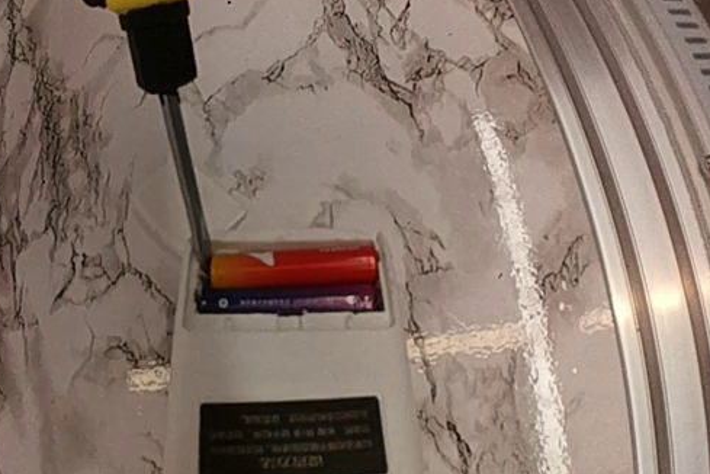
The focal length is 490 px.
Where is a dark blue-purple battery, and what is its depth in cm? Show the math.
Location: (346, 297)
Endpoints: (197, 304), (379, 298)
Size in the image = sqrt((379 - 197)^2 + (304 - 298)^2) = 182 px
Real size ≈ 4.3 cm
Distance = focal length * real size / size in the image = 490 * 4.3 / 182 = 11.6 cm
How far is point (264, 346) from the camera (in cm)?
10.4
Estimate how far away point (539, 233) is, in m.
0.187
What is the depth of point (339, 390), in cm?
9.7
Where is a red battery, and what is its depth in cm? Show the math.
Location: (339, 263)
Endpoints: (210, 271), (376, 263)
Size in the image = sqrt((376 - 210)^2 + (271 - 263)^2) = 166 px
Real size ≈ 4.1 cm
Distance = focal length * real size / size in the image = 490 * 4.1 / 166 = 12.1 cm
